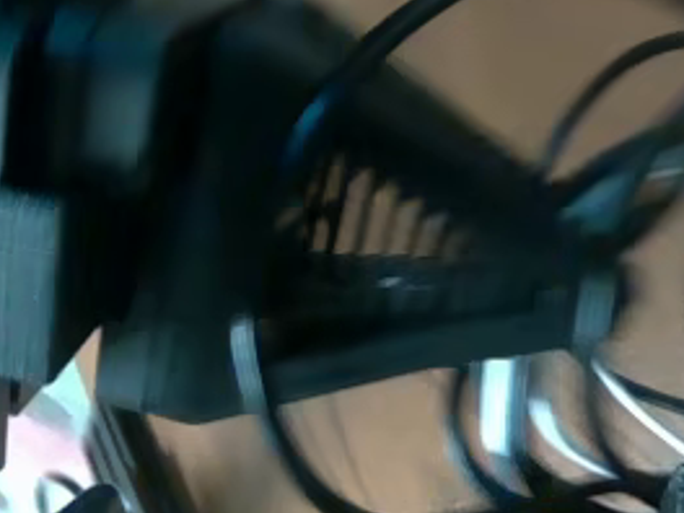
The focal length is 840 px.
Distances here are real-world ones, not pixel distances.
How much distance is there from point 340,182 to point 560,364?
18.8cm

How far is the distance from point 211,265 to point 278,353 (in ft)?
0.067

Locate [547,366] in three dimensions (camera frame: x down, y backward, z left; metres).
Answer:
(0.039, -0.293, -0.073)

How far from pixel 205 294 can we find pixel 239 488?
1.251 ft

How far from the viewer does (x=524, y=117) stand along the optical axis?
1.049 ft

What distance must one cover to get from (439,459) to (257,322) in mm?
227

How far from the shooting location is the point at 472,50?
350 millimetres

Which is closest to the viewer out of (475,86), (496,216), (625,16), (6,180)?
(6,180)

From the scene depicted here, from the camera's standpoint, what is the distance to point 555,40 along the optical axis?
311 mm

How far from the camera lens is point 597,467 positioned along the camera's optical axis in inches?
10.75

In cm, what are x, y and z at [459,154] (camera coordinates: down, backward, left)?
(-1.6, -13.2, -1.9)

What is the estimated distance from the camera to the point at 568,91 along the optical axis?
0.301 meters

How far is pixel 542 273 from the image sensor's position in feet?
0.440

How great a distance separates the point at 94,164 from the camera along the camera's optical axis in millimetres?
111

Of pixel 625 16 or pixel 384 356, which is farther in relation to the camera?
pixel 625 16

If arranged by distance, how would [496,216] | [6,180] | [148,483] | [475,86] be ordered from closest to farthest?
[6,180] < [496,216] < [475,86] < [148,483]

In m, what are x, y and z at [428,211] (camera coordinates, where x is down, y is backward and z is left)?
(-0.007, -0.129, -0.014)

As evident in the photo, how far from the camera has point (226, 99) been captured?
0.383 ft

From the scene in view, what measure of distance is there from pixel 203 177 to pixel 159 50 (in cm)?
2.1

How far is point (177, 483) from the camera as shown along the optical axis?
555 millimetres

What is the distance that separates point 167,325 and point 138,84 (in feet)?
0.128

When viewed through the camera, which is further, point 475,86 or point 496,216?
point 475,86

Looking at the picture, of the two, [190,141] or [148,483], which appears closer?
[190,141]
